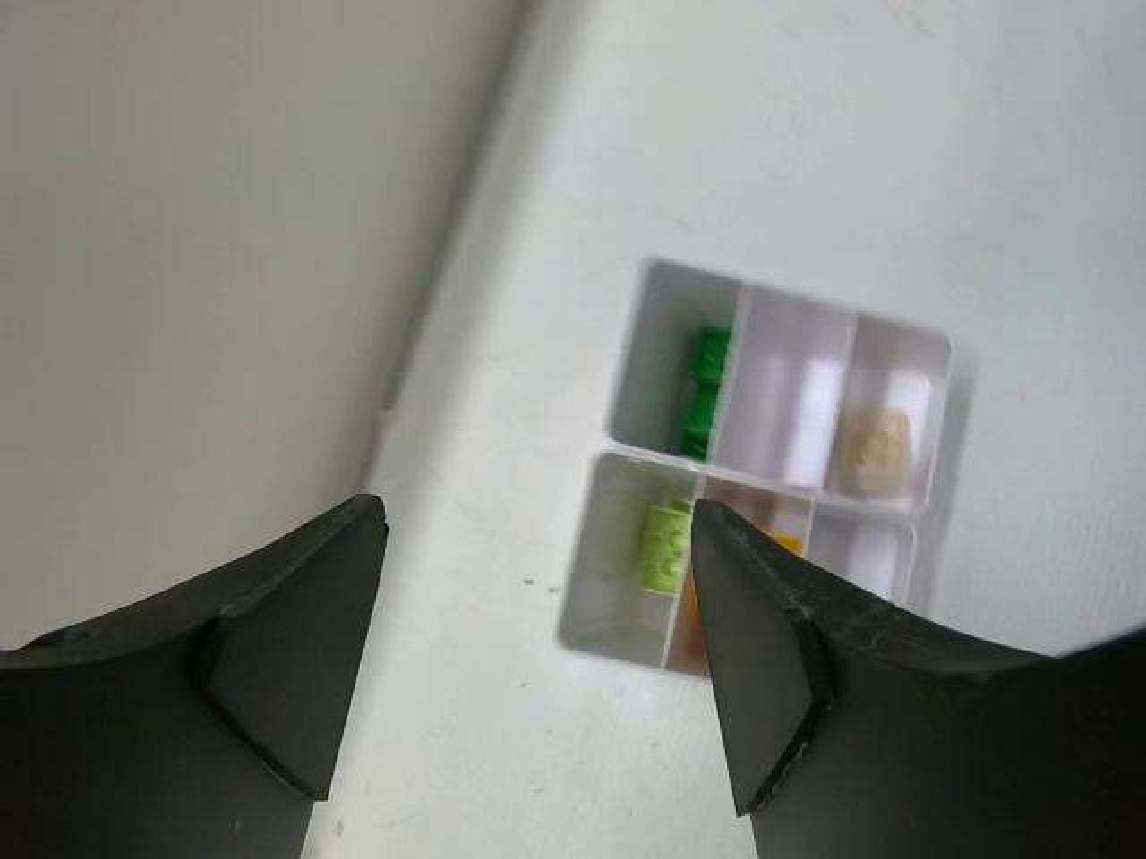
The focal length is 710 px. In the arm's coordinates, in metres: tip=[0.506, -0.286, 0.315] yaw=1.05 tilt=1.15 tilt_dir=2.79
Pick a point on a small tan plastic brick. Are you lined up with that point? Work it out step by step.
Small tan plastic brick: at (878, 433)
Spot straight below the gripper: (734, 574)
Error right in the picture ≈ 0.085 m
Error up in the picture ≈ 0.075 m
Picture right, in the arm's axes = (cos(yaw), sin(yaw)) = (cos(1.05), sin(1.05)) = (0.498, 0.867)
Picture up, in the arm's axes = (-sin(yaw), cos(yaw)) = (-0.867, 0.498)
Move = error right × picture right + error up × picture up = 0.085 × (0.498, 0.867) + 0.075 × (-0.867, 0.498) = (-0.023, 0.111) m
Goal = tip + move = (0.506, -0.286) + (-0.023, 0.111) = (0.483, -0.175) m
Distance to move = √((-0.023)² + 0.111²) = 0.113 m
Lined up (within 0.02 m)? 0.113 ≥ 0.02, so no
